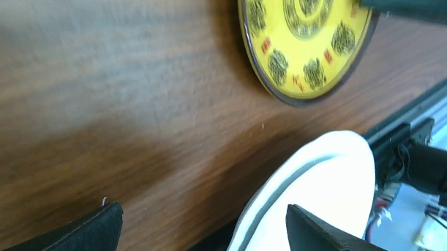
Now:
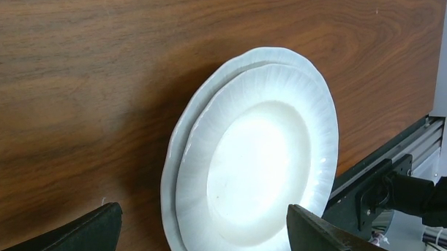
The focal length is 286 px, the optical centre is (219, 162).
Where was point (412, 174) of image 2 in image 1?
[432, 141]
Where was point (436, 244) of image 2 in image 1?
[438, 215]
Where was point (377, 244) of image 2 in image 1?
[379, 223]
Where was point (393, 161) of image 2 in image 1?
[411, 126]
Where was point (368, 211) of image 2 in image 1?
[376, 187]
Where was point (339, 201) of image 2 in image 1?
hidden
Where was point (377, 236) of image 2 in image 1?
[380, 211]
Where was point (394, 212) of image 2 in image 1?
[402, 184]
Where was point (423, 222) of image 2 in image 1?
[440, 203]
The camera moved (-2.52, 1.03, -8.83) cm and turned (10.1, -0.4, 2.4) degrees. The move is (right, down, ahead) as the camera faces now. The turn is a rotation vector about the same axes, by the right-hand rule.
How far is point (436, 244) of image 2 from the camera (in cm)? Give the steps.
Same point in image 1: (438, 215)
Lens distortion: small
Without the rotation = (438, 215) rotated by (-10.1, 0.4, -2.4) degrees = (455, 260)
Parallax in x = 455 - 436 = 19 px
Pixels from centre = 455 - 219 = 236 px
Depth = (focal length * move right - pixels from centre * move ahead) / parallax = (286 * (-2.52) - 236 * (-8.83)) / 19 = (-720.72 - (-2083.88)) / 19 = 1363.16 / 19 = 71.7 cm
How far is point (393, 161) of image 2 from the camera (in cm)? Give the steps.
Same point in image 1: (411, 126)
Lens distortion: small
Without the rotation = (411, 126) rotated by (-10.1, 0.4, -2.4) degrees = (412, 169)
Parallax in x = 412 - 393 = 19 px
Pixels from centre = 412 - 219 = 193 px
Depth = (focal length * move right - pixels from centre * move ahead) / parallax = (286 * (-2.52) - 193 * (-8.83)) / 19 = (-720.72 - (-1704.19)) / 19 = 983.47 / 19 = 51.8 cm
